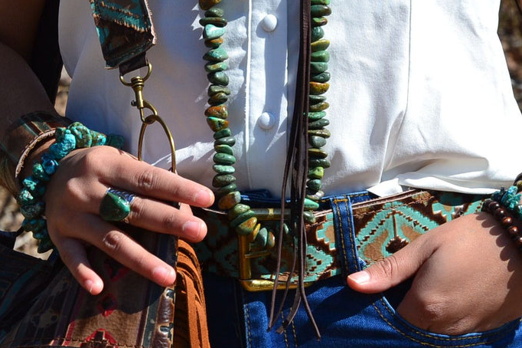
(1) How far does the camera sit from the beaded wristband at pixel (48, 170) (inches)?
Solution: 39.0
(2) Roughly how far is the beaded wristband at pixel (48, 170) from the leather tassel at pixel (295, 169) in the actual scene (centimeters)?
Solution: 15.0
